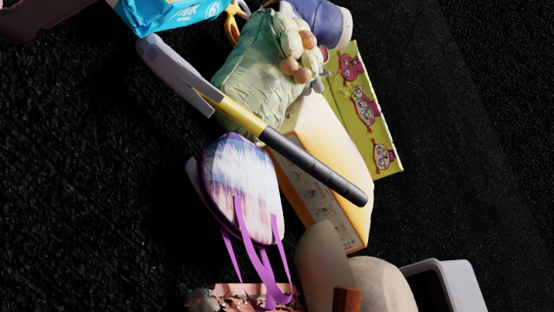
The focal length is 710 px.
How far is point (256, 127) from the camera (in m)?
0.75
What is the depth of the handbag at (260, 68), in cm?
86.4
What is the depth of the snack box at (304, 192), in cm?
96.3
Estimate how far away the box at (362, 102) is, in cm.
113.4
